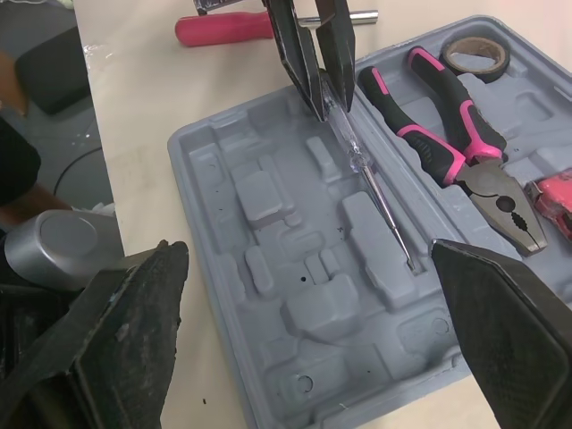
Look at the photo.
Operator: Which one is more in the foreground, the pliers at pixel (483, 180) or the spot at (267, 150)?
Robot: That would be the pliers at pixel (483, 180).
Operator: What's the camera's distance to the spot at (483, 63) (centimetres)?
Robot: Maybe 25.4 cm.
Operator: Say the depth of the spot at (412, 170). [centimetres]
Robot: Its depth is about 20.3 cm.
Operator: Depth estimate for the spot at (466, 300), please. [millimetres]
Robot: That's 82 mm.
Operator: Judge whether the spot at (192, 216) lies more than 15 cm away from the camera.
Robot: Yes.
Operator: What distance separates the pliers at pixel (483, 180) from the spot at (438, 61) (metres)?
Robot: 0.093 m or so.
